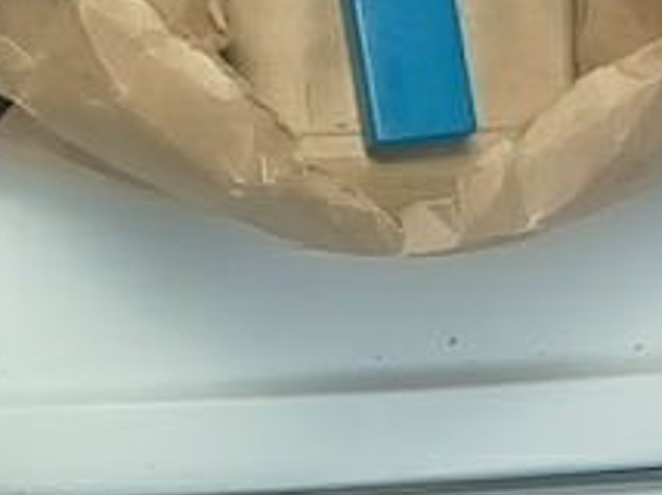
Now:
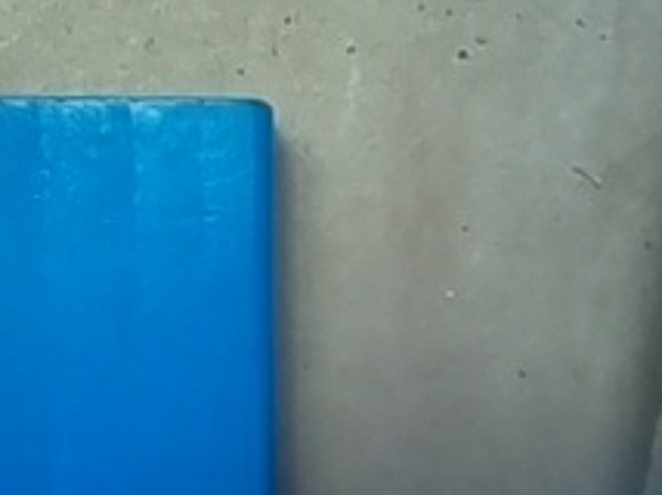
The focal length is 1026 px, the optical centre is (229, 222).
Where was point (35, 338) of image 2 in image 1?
[379, 0]
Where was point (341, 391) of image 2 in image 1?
[471, 21]
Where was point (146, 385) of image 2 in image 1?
[416, 9]
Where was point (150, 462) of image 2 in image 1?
[421, 33]
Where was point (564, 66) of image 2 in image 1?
out of view
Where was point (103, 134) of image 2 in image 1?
out of view
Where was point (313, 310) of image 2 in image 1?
out of view
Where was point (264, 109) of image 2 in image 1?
out of view
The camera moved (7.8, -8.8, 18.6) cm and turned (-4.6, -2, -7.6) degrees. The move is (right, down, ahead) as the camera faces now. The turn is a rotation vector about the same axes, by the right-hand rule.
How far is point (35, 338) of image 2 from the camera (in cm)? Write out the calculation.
In image 1: (379, 0)
Lens distortion: small
Corrected for the turn = (379, 0) rotated by (4.6, 2, 7.6) degrees = (454, -64)
Shift in x = 454 - 35 = 419 px
Pixels from centre = 454 - 229 = 225 px
Depth = (focal length * move right - pixels from centre * move ahead) / shift = (1026 * 7.8 - 225 * 18.6) / 419 = (8002.8 - 4185) / 419 = 3817.8 / 419 = 9.1 cm
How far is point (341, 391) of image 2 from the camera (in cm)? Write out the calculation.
In image 1: (471, 21)
Lens distortion: small
Corrected for the turn = (471, 21) rotated by (4.6, 2, 7.6) degrees = (545, -31)
Shift in y = -31 - 391 = -422 px
Pixels from centre = -31 - 222 = -253 px
Depth = (focal length * move down - pixels from centre * move ahead) / shift = (1026 * (-8.8) - (-253) * 18.6) / (-422) = (-9028.8 - (-4705.8)) / (-422) = -4323 / (-422) = 10.2 cm
